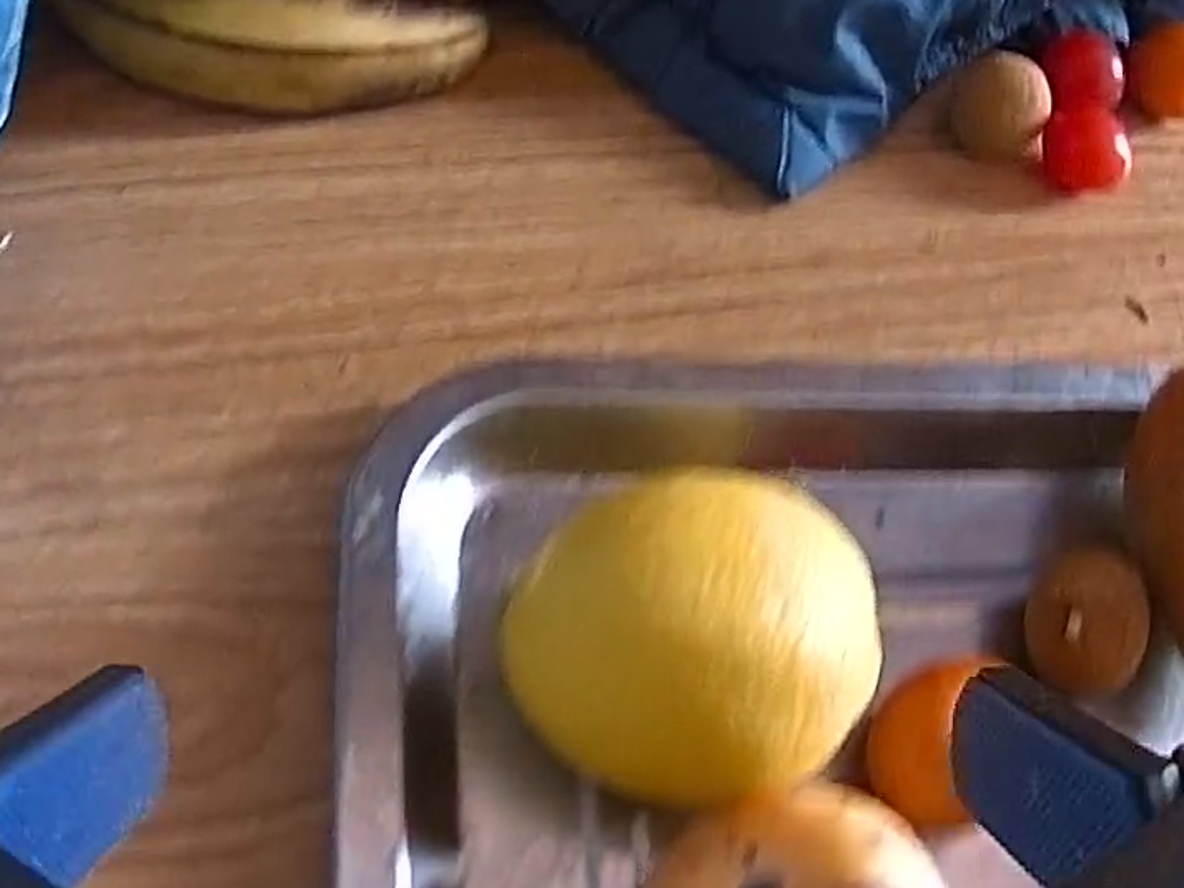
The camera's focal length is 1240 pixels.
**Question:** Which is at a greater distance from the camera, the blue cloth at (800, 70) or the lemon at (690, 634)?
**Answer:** The blue cloth is further away.

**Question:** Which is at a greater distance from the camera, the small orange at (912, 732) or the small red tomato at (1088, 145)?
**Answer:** The small red tomato is further away.

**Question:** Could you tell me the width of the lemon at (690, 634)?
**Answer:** Somewhere near 6.3 cm.

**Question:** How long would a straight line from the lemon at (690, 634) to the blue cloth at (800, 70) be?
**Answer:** Approximately 16.7 cm.

